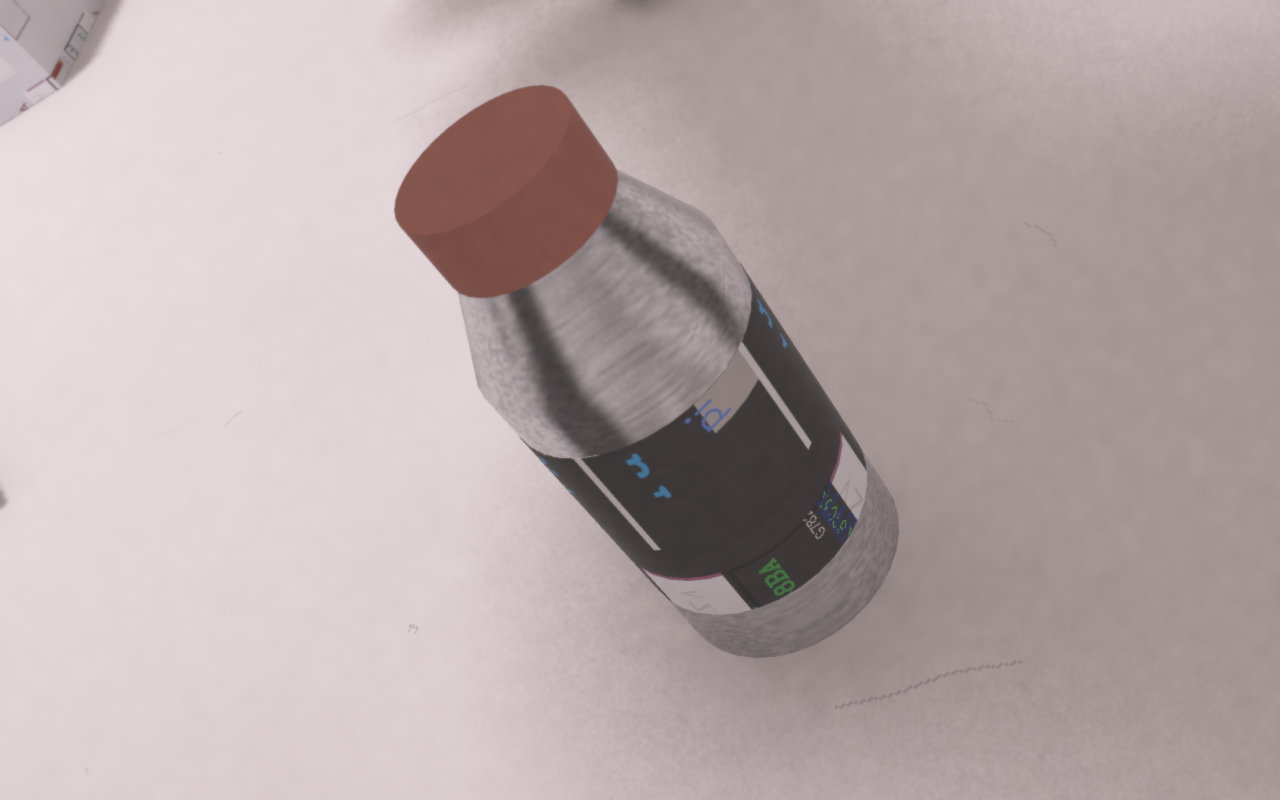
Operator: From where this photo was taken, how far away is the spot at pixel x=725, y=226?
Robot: Roughly 329 mm from the viewpoint.
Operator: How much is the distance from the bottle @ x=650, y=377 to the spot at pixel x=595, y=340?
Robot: Looks like 10 mm.
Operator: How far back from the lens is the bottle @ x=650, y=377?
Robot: The bottle @ x=650, y=377 sits about 192 mm away.
